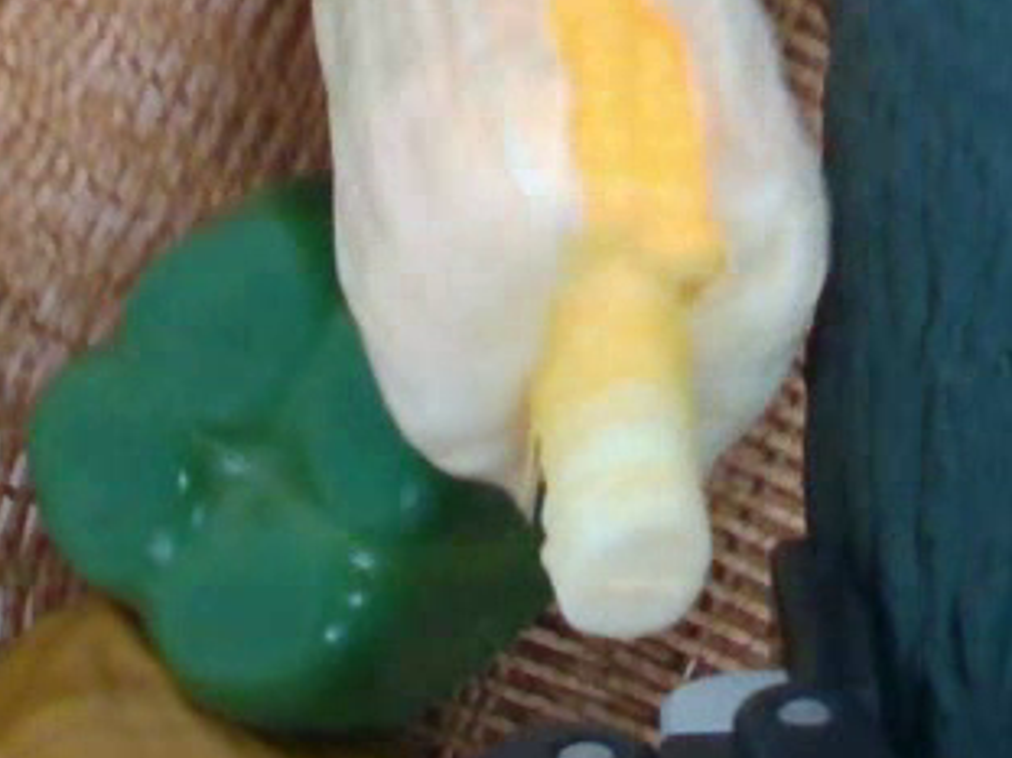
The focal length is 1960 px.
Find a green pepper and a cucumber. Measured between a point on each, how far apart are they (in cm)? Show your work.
Green pepper: pixel (323, 583), depth: about 25.0 cm
Cucumber: pixel (968, 444), depth: about 18.4 cm
Offset in the image plane: about 7.4 cm
Depth offset = 25.0 - 18.4 = 6.6 cm
Distance = sqrt(offset in the image plane^2 + depth offset^2) = sqrt(7.4^2 + 6.6^2) = 9.9 cm
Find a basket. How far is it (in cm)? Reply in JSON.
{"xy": [69, 56], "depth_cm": 29.7}
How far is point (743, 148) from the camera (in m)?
0.181
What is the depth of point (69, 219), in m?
0.304
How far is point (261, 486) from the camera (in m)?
0.250
